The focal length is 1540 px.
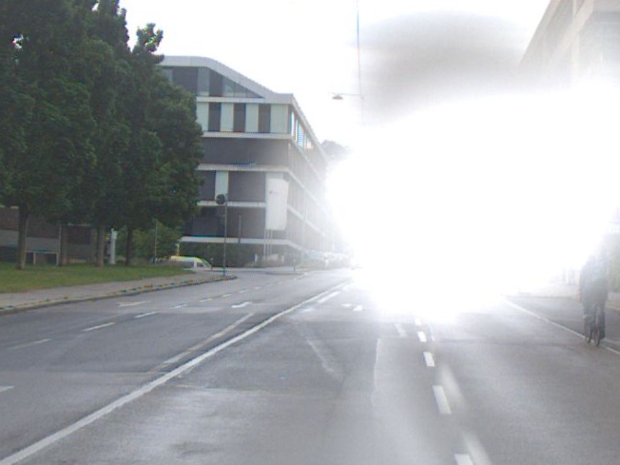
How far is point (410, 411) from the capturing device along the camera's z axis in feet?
48.7

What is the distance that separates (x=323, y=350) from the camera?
23.4 metres

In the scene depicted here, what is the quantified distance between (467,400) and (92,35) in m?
64.2

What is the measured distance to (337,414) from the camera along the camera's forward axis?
14.6 meters

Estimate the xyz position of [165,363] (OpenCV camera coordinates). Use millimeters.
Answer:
(-1891, 1646, 20146)

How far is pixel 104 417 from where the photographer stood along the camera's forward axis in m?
14.1

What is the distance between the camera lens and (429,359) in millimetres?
21578

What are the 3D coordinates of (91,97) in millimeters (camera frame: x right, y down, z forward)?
(-10888, -6436, 76819)

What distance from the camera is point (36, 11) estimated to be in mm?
57319

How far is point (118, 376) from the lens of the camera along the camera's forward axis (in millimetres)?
18402

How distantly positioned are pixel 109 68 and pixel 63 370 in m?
58.8

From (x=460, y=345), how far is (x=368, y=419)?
11.5m

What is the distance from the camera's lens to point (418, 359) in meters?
21.5

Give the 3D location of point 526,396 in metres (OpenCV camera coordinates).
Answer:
(2.38, 1.71, 16.84)

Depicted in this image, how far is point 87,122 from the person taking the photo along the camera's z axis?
67.8m
